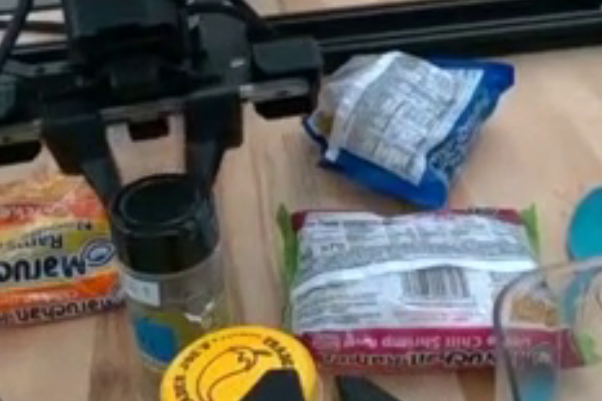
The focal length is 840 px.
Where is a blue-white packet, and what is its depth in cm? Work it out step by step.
Location: (404, 107)
Endpoints: (336, 71), (470, 144)
Size in the image = √((470 - 336)² + (144 - 71)²) = 153 px
Physical size ≈ 9.4 cm
Depth = focal length · physical size / size in the image = 840 · 9.4 / 153 = 51.6 cm
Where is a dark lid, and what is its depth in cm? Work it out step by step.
Location: (164, 210)
Endpoints: (115, 233), (215, 214)
Size in the image = √((215 - 115)² + (233 - 214)²) = 102 px
Physical size ≈ 4.0 cm
Depth = focal length · physical size / size in the image = 840 · 4.0 / 102 = 32.9 cm
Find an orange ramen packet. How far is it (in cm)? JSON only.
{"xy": [14, 252], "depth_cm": 44.8}
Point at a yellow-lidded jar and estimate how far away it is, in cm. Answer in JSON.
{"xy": [215, 373], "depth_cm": 26.2}
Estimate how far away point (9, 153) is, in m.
0.440
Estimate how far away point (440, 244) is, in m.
0.408
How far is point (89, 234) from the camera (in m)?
0.458
